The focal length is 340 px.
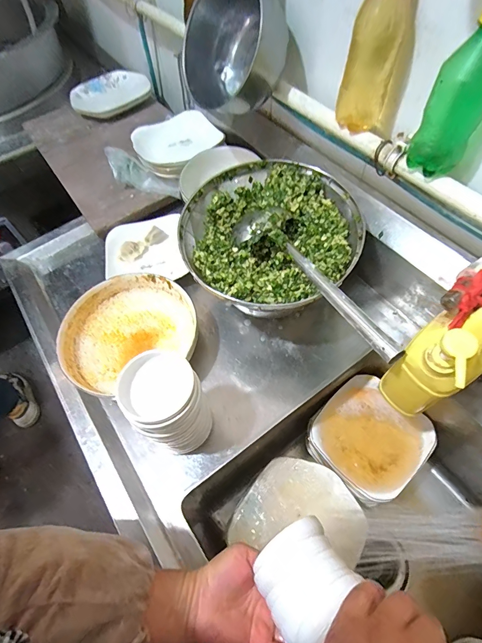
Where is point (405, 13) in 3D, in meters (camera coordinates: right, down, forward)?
(0.185, -0.346, 0.384)

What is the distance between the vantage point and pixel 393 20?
1.271ft

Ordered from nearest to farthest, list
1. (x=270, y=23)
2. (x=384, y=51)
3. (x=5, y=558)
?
(x=5, y=558) → (x=384, y=51) → (x=270, y=23)

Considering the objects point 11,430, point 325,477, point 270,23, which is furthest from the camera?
point 11,430

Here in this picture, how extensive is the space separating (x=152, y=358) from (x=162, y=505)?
21.4 cm

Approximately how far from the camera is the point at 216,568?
1.176 ft

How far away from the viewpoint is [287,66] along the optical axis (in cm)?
57.4

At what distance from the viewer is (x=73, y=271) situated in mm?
716

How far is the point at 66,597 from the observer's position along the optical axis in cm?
27.9

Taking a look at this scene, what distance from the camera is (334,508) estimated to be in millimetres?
578

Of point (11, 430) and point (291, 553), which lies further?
point (11, 430)

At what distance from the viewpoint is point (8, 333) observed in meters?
1.587

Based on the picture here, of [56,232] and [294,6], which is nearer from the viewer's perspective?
[294,6]

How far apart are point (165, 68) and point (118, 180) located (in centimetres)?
51.9

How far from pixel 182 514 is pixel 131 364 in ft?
0.755

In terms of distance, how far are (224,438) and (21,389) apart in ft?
4.158

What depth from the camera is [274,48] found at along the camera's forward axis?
498 millimetres

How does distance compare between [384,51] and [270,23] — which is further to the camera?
[270,23]

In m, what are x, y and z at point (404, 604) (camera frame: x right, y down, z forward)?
(0.129, 0.223, 0.269)

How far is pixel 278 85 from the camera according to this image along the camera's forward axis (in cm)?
55.6

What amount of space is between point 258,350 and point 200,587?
33.2cm

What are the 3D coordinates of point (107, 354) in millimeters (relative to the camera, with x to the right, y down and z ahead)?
(-233, 57, 595)

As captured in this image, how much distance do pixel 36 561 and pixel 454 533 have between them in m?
0.651
